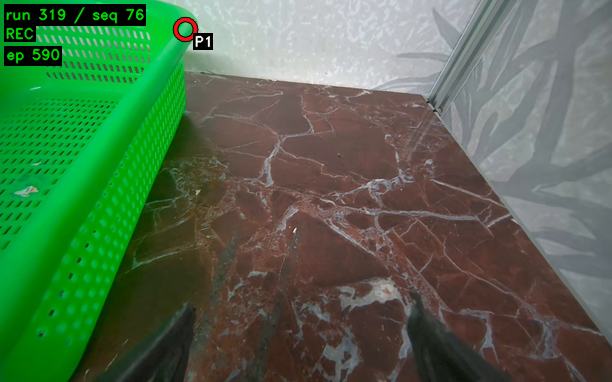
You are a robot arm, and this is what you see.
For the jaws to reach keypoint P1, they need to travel 0.105 metres left, 0.125 metres up and 0.189 metres forward.
